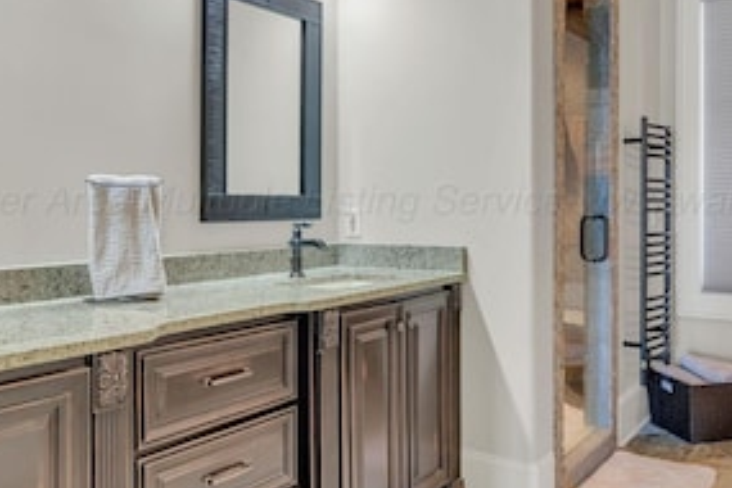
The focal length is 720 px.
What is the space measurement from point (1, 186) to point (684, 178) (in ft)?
10.8

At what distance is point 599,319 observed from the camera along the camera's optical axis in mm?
3333

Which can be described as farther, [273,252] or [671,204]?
[671,204]

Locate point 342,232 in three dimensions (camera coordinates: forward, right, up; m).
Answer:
(2.99, -0.08, 0.06)

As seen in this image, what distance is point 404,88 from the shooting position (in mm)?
2797

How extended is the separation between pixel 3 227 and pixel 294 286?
0.86 meters

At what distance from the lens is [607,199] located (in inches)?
126

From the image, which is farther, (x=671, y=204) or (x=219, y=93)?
(x=671, y=204)

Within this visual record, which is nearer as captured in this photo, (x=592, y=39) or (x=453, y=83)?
(x=453, y=83)

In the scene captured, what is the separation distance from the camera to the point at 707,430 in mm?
3387

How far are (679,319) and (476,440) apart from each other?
1.80 m

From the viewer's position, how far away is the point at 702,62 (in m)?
3.75

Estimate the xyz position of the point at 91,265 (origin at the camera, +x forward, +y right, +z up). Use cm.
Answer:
(208, -74, -5)

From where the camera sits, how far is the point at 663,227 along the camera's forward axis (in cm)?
383

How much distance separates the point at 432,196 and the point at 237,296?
922 millimetres

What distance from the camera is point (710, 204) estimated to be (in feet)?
12.4

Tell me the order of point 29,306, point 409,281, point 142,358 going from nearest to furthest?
1. point 142,358
2. point 29,306
3. point 409,281

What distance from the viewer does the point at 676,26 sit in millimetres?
3800

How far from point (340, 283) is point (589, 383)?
1.62 m

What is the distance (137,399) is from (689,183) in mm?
3206

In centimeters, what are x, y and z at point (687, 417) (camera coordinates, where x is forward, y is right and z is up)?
(339, 156, -83)

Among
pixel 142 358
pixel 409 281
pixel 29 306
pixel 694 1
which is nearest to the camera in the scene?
pixel 142 358

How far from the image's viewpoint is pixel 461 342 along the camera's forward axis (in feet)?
8.93
